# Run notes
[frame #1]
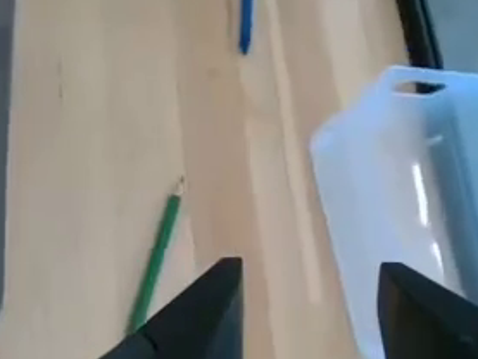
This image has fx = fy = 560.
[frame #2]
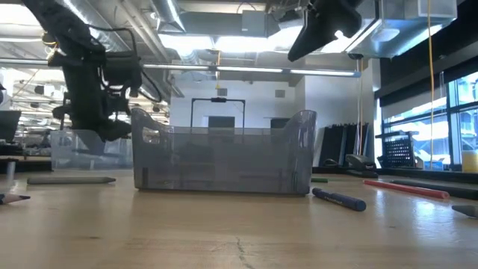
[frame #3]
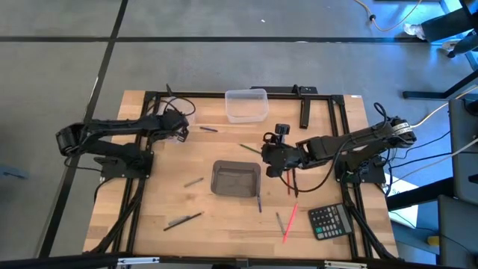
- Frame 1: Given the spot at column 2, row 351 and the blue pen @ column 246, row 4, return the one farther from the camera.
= blue pen @ column 246, row 4
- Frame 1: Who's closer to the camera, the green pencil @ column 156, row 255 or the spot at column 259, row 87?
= green pencil @ column 156, row 255
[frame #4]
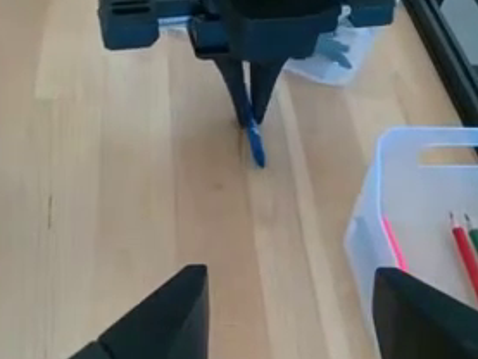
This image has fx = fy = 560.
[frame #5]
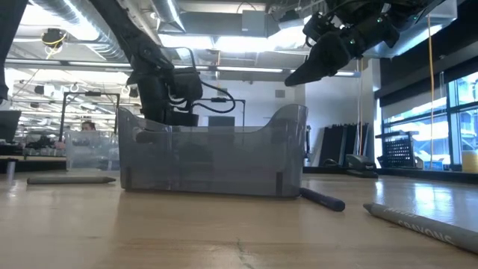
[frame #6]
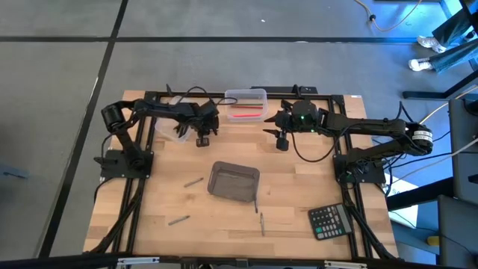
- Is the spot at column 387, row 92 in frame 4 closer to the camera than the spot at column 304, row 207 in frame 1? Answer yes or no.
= no
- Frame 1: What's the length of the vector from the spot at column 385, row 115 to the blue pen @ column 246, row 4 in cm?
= 13.4
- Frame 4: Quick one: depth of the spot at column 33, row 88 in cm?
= 39.3
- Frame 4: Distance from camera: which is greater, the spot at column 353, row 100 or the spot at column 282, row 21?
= spot at column 353, row 100
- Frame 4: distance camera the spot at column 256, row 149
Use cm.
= 38.8
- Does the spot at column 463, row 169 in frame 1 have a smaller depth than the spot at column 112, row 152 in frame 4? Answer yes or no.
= no
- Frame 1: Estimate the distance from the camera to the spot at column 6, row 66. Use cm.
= 23.2
